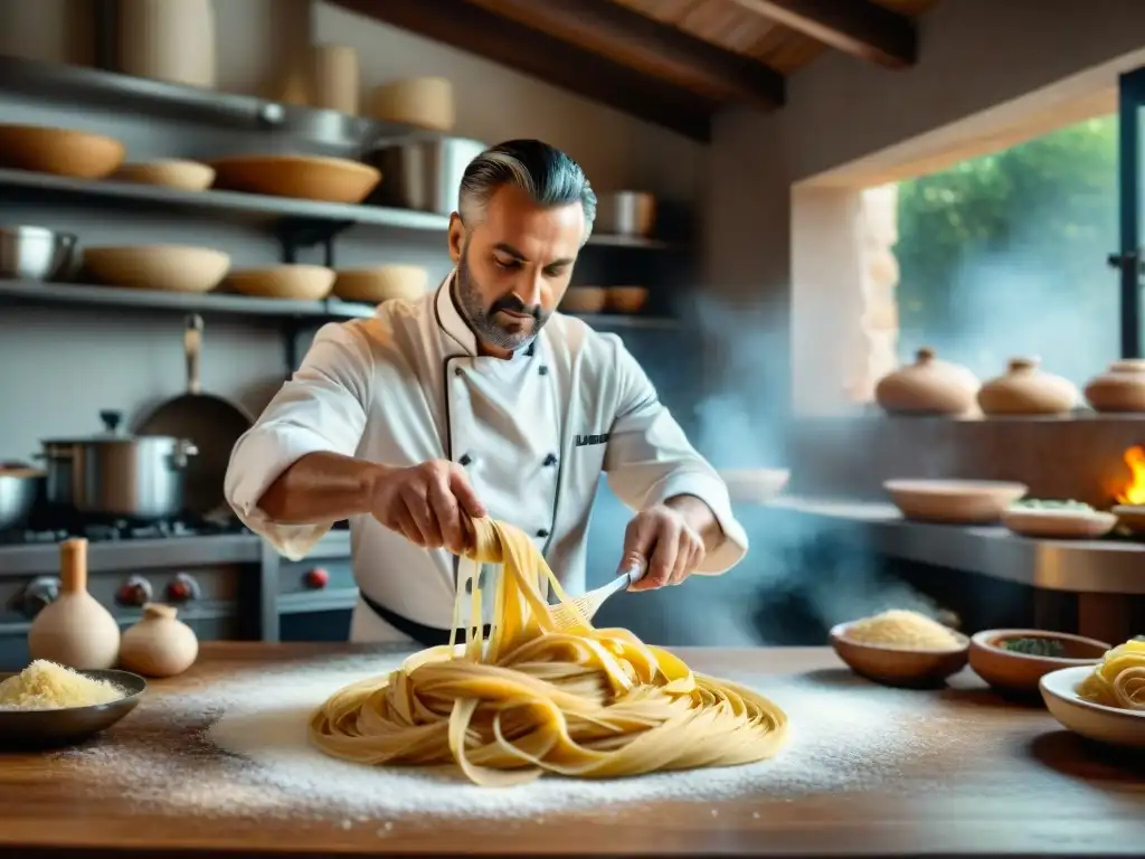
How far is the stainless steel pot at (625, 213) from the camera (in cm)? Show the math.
Endpoints: (596, 216), (655, 216)
Physical size ≈ 27.3 cm
Size in the image = 655 − 596 = 59 px
Focal length ≈ 1120 px
Distance = focal length × physical size / size in the image = 1120 × 27.3 / 59 = 518.2 cm
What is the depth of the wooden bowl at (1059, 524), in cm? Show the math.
Endpoints: (1001, 519), (1116, 524)
Physical size ≈ 30.6 cm
Size in the image = √((1116 − 1001)² + (524 − 519)²) = 115 px
Distance = focal length × physical size / size in the image = 1120 × 30.6 / 115 = 298.0 cm
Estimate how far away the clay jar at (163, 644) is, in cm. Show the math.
Endpoints: (119, 644), (198, 644)
Physical size ≈ 14.3 cm
Size in the image = 198 − 119 = 79 px
Distance = focal length × physical size / size in the image = 1120 × 14.3 / 79 = 202.7 cm
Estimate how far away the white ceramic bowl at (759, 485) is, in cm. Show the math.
Endpoints: (720, 475), (790, 472)
Physical size ≈ 25.8 cm
Size in the image = √((790 − 720)² + (475 − 472)²) = 70 px
Distance = focal length × physical size / size in the image = 1120 × 25.8 / 70 = 412.8 cm
